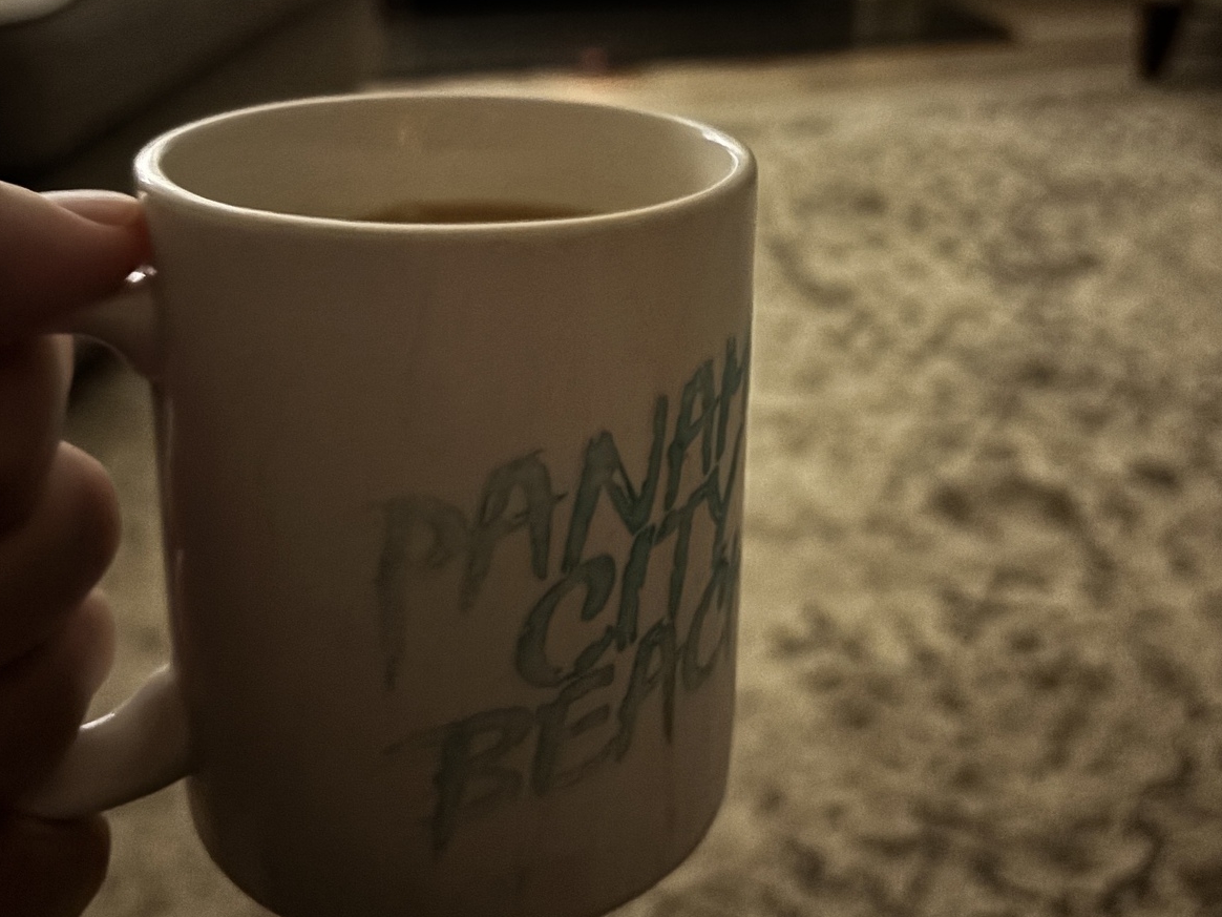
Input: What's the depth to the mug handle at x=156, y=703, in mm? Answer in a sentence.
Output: Looking through the camera, the mug handle at x=156, y=703 is about 261 mm away.
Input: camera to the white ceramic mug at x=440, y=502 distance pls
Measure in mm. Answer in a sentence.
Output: The estimated depth of the white ceramic mug at x=440, y=502 from the camera is 249 mm.
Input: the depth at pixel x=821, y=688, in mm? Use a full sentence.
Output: The distance from the camera to pixel x=821, y=688 comes out to 350 mm.
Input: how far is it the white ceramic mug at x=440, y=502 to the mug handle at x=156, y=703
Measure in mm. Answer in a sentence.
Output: The straight-line distance between the white ceramic mug at x=440, y=502 and the mug handle at x=156, y=703 is 50 mm.
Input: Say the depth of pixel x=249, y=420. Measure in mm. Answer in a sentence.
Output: From the viewpoint of this photo, pixel x=249, y=420 is 251 mm away.
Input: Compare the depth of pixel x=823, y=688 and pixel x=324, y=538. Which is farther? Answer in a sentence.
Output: In this photo, of pixel x=823, y=688 and pixel x=324, y=538, the more distant one is pixel x=823, y=688.
